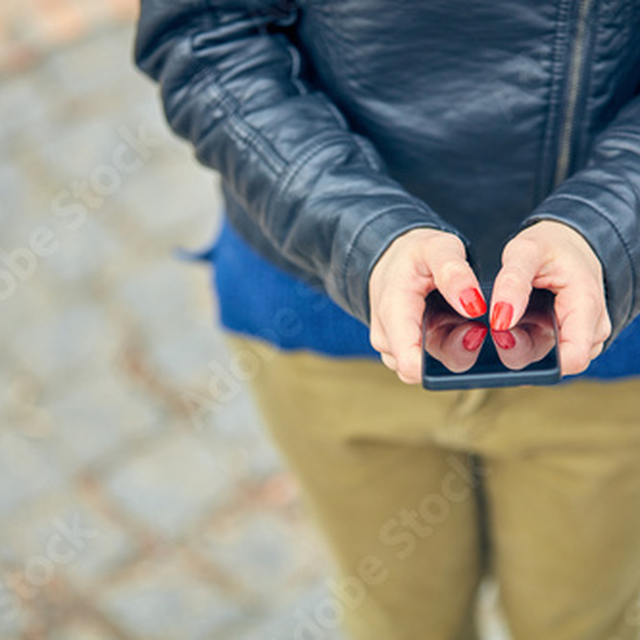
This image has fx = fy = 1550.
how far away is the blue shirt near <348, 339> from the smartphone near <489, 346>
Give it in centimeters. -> 17.4 cm
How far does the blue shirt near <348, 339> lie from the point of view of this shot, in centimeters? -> 101.4 cm
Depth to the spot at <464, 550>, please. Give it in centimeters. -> 115.9 cm
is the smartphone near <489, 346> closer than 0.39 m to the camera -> no
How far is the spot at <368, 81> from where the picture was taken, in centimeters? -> 95.2 cm
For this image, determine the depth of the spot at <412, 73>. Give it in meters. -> 0.938 m
